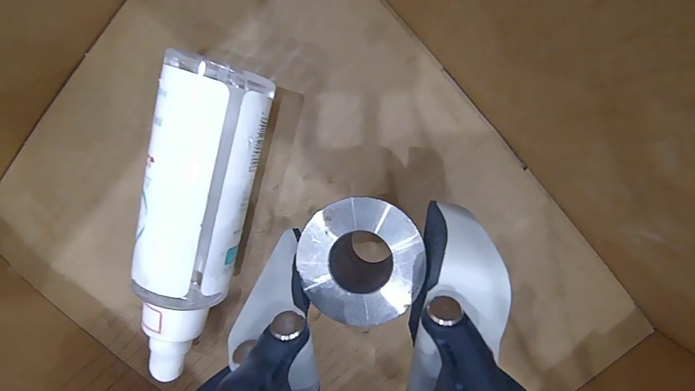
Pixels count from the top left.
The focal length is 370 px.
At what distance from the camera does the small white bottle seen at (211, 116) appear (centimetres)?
12.5
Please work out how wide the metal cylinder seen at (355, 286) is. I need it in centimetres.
3.6
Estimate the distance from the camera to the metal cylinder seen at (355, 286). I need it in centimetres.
10.3
